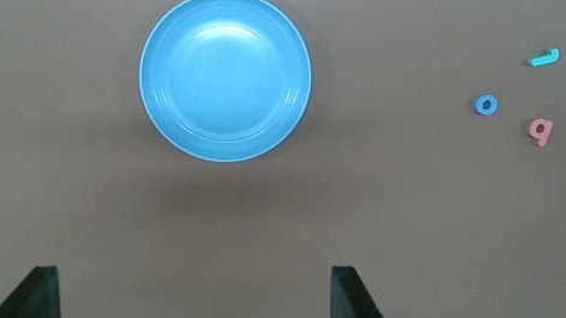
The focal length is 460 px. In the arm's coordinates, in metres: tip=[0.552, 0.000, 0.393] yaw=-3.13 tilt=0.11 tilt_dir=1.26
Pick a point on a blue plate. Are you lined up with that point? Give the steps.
Blue plate: pixel (224, 78)
Going straight down, the gripper lands at: (228, 91)
Gap right in the picture ≈ -0.005 m
Gap up in the picture ≈ 0.016 m
Picture right, in the arm's axes = (cos(yaw), sin(yaw)) = (cos(-3.13), sin(-3.13)) = (-1.000, -0.012)
Picture up, in the arm's axes = (-sin(yaw), cos(yaw)) = (0.012, -1.000)
Move = gap right × picture right + gap up × picture up = -0.005 × (-1.000, -0.012) + 0.016 × (0.012, -1.000) = (0.005, -0.016) m
Goal = tip + move = (0.552, 0.000) + (0.005, -0.016) = (0.557, -0.016) m
Length of the move = √(0.005² + (-0.016)²) = 0.017 m
Lined up (within 0.02 m)? 0.017 < 0.02, so yes
